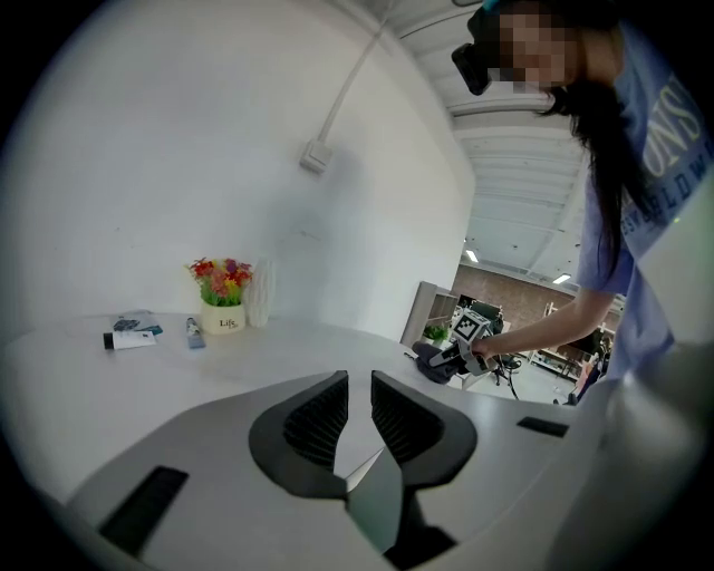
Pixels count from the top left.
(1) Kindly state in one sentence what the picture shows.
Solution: The picture shows a gripper's view of a white table holding a flower pot and small items, while a person in a blue T-shirt operates a handheld device on the right.
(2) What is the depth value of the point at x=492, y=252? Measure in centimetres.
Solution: 401.6
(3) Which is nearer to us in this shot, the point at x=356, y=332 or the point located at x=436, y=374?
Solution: point located at x=436, y=374
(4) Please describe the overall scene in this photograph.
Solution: The wide-angle view shows a white tabletop against a white wall, with a pot of colourful flowers, a white vase-like object and a few small items, including tubes, resting on it. Two dark gripper jaws are in the foreground, and on the right a person in a blue T-shirt and a head-mounted device holds a gripper-like device bearing a black-and-white marker close to a dark item. Behind the person, a room with furniture and ceiling lights is visible.
